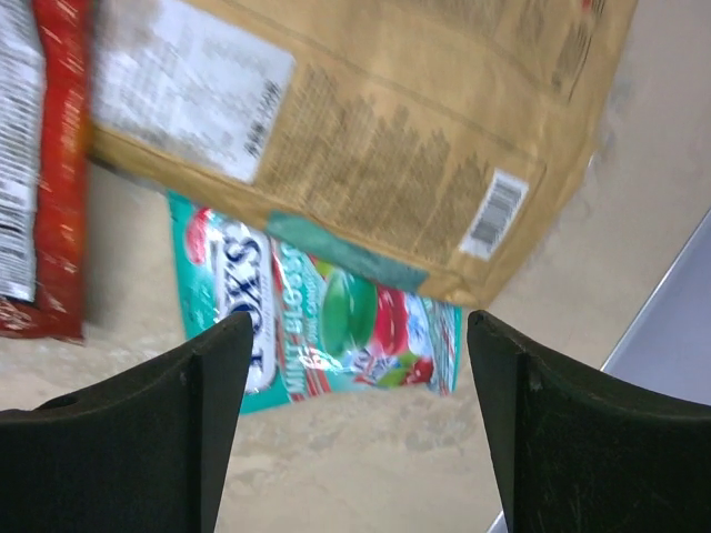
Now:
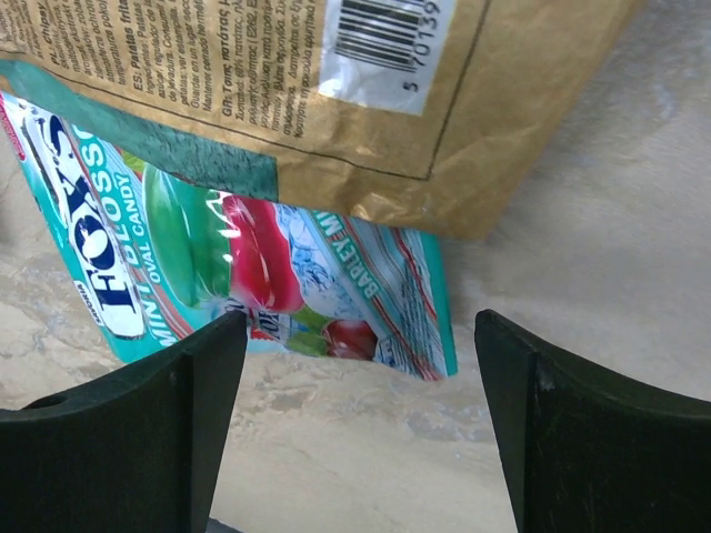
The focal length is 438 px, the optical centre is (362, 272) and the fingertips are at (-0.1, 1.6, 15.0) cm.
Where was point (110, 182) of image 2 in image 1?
[301, 281]
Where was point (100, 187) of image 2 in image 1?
[291, 284]
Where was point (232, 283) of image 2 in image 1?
[372, 339]
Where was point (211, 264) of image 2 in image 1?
[361, 328]
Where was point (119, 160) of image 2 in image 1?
[312, 268]
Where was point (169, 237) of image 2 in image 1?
[335, 313]
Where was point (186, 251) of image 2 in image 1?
[345, 321]
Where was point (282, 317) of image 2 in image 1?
[392, 359]
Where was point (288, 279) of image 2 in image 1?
[403, 334]
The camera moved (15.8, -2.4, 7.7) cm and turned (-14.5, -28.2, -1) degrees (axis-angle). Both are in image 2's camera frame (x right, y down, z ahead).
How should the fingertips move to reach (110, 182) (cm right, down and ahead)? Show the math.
In image 1: (301, 281)
Lens distortion: small
Corrected for the turn = (301, 281) rotated by (14.5, 28.2, 1) degrees = (527, 164)
Parallax in x = 527 - 110 = 417 px
Pixels from centre = 527 - 362 = 165 px
Depth = (focal length · move right - pixels from centre · move ahead) / parallax = (438 · 15.8 - 165 · 7.7) / 417 = (6920.4 - 1270.5) / 417 = 5649.9 / 417 = 13.5 cm
Right of the camera = (x - centre x) · depth / focal length = (110 - 362) · 13.5 / 438 = -7.8 cm
Down from the camera = (y - centre y) · depth / focal length = (182 - 272) · 13.5 / 438 = -2.8 cm
Offset = (right, down, depth) - fingertips = (-7.8, -2.8, 13.5) - (-0.1, 1.6, 15.0) = (-7.7, -4.4, -1.5) cm
If I closed now, would that point be between the fingertips? no
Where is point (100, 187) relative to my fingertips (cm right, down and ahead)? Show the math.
In image 1: (291, 284)
Lens distortion: small
Corrected for the turn = (291, 284) rotated by (14.5, 28.2, 1) degrees = (516, 168)
Parallax in x = 516 - 100 = 416 px
Pixels from centre = 516 - 362 = 154 px
Depth = (focal length · move right - pixels from centre · move ahead) / parallax = (438 · 15.8 - 154 · 7.7) / 416 = (6920.4 - 1185.8) / 416 = 5734.6 / 416 = 13.8 cm
Right of the camera = (x - centre x) · depth / focal length = (100 - 362) · 13.8 / 438 = -8.3 cm
Down from the camera = (y - centre y) · depth / focal length = (187 - 272) · 13.8 / 438 = -2.7 cm
Offset = (right, down, depth) - fingertips = (-8.3, -2.7, 13.8) - (-0.1, 1.6, 15.0) = (-8.2, -4.3, -1.2) cm
If I closed now, would that point be between the fingertips? no
